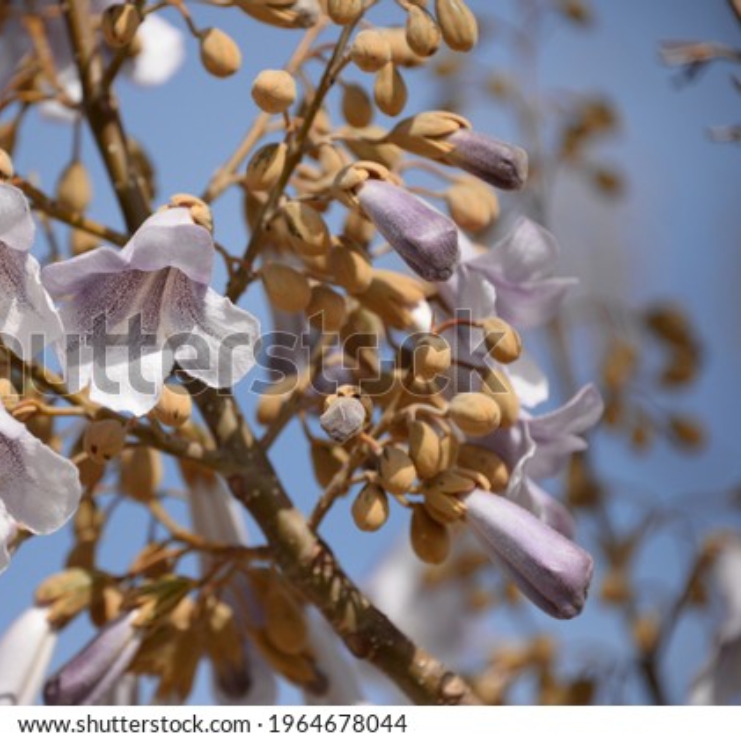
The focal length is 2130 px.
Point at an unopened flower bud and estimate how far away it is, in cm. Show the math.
Pixel: (532, 553)
Edges: (467, 495), (583, 602)
Size in the image = √((583 - 467)² + (602 - 495)²) = 158 px
True size ≈ 3.1 cm
Distance = focal length × true size / size in the image = 2130 × 3.1 / 158 = 41.8 cm
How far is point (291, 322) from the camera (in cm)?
49.0
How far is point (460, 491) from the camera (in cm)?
43.1
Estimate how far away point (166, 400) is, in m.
0.407
